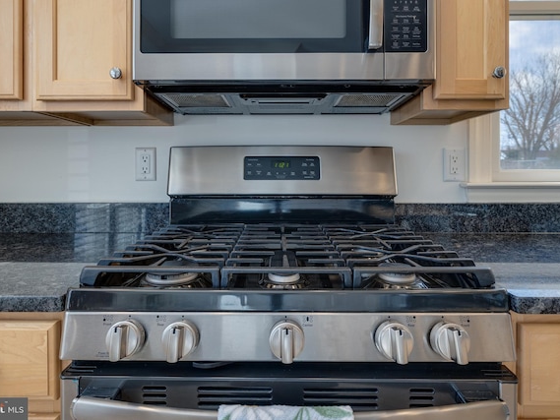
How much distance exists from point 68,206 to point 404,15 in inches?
46.7

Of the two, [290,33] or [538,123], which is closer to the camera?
[290,33]

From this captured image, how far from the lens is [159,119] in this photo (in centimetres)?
127

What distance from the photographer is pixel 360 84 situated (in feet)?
3.49

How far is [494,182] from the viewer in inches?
55.2

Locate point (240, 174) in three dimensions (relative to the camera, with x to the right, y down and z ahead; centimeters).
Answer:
(-13, -11, 132)

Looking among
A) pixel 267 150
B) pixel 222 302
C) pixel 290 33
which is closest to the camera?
pixel 222 302

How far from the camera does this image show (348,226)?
130 centimetres

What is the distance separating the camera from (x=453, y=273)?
0.80 metres

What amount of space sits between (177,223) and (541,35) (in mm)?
1393

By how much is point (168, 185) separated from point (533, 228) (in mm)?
1218

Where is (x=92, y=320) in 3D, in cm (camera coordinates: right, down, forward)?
(-32, 19, 70)

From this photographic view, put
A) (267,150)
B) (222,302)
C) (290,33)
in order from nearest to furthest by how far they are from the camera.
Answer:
(222,302), (290,33), (267,150)

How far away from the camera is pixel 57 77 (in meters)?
1.06

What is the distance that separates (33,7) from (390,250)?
1.10 meters

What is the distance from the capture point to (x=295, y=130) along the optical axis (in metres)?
1.40

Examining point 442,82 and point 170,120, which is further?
point 170,120

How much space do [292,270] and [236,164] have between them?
65 cm

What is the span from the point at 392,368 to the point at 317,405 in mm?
147

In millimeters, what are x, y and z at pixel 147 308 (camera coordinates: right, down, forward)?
(-229, 169, 703)

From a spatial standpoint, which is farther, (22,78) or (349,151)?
(349,151)

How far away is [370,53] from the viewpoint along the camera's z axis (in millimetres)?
1034

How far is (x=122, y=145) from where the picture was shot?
4.58 feet
